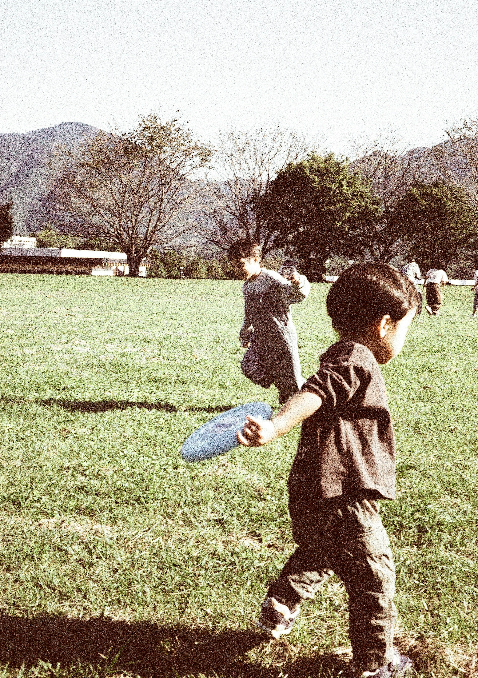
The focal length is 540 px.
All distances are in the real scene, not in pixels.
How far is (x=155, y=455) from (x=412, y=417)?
9.02 ft

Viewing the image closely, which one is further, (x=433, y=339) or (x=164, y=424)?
(x=433, y=339)

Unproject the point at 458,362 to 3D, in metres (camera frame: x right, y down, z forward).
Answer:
(3.60, 0.38, 8.89)

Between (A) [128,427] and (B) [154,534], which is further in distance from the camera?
(A) [128,427]

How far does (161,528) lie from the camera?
3254 mm

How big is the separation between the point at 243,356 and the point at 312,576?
17.9 feet

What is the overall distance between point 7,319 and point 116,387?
8193 mm

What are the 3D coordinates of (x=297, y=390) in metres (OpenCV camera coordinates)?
(0.58, 0.51, 5.39)

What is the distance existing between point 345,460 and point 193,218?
44877 millimetres

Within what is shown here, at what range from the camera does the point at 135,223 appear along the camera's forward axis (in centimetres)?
4078

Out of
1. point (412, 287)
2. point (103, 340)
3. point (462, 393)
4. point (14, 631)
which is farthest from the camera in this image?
point (103, 340)

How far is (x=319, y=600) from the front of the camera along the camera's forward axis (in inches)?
103

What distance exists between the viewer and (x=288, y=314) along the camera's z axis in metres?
5.32

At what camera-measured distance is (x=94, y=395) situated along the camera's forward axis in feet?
20.3

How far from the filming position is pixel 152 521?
3.31 metres

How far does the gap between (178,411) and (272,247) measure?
1547 inches

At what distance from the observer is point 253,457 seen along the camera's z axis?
4.33 meters

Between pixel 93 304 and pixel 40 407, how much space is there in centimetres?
1417

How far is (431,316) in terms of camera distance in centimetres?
1764

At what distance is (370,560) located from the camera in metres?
1.96

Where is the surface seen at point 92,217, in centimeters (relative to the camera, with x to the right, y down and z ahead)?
(-1125, -935, 4172)

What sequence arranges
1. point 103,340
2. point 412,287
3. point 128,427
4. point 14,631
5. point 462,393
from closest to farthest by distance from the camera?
point 412,287 < point 14,631 < point 128,427 < point 462,393 < point 103,340
